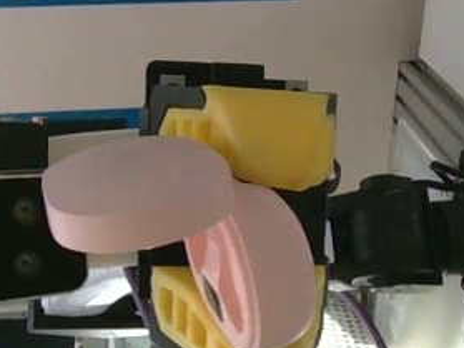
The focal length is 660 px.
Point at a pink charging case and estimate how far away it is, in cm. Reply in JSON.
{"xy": [251, 262], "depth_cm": 13.7}
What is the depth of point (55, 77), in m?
0.75
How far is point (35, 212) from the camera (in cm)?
20.7
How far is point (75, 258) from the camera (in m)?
0.22
